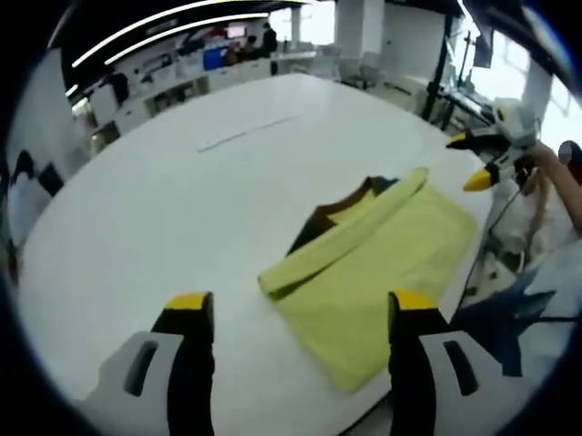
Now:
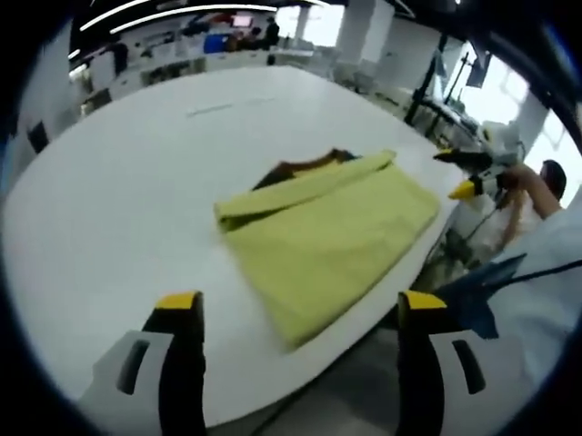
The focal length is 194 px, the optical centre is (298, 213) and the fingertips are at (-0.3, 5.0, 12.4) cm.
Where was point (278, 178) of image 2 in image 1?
[316, 228]
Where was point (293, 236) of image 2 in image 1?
[342, 297]
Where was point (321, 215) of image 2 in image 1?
[366, 267]
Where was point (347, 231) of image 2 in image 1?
[393, 278]
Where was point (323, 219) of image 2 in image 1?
[368, 271]
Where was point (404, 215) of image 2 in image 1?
[443, 244]
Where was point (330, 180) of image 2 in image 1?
[370, 220]
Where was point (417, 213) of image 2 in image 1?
[456, 239]
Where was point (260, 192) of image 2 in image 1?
[302, 253]
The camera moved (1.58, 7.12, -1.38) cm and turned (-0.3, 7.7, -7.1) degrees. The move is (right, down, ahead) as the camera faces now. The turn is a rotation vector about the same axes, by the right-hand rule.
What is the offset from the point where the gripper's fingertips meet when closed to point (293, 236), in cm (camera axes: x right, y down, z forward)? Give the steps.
In image 1: (342, 297)
Lens distortion: too large to triangulate
Estimated depth ≈ 22.2 cm
Right of the camera = (x - centre x) * depth / focal length = (293 - 298) * 22.2 / 194 = -0.6 cm
Down from the camera = (y - centre y) * depth / focal length = (236 - 213) * 22.2 / 194 = 2.6 cm
From the fingertips = (right, down, depth) - fingertips = (-0.6, 2.6, 22.2) - (-0.3, 5.0, 12.4) = (-0.3, -2.4, 9.8) cm
Between the fingers? no
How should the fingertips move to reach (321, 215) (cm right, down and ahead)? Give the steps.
In image 1: (366, 267)
Lens distortion: too large to triangulate
Estimated depth ≈ 25.0 cm
Right of the camera = (x - centre x) * depth / focal length = (321 - 298) * 25.0 / 194 = 3.0 cm
Down from the camera = (y - centre y) * depth / focal length = (215 - 213) * 25.0 / 194 = 0.3 cm
From the fingertips = (right, down, depth) - fingertips = (3.0, 0.3, 25.0) - (-0.3, 5.0, 12.4) = (3.3, -4.7, 12.6) cm
Between the fingers? no
